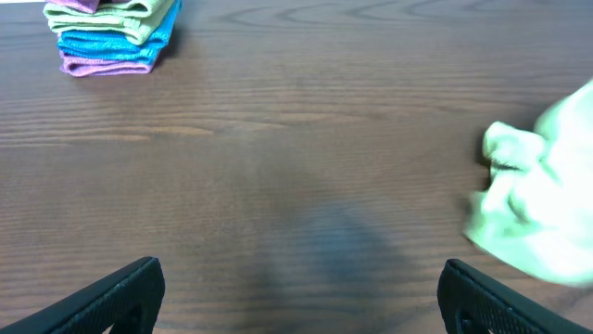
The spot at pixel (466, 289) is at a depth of 8.0cm.
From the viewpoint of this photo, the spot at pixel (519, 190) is 23.1cm away.
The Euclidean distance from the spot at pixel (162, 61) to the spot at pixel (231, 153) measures 19.0cm.
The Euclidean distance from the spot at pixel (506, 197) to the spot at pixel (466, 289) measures 20.0cm.
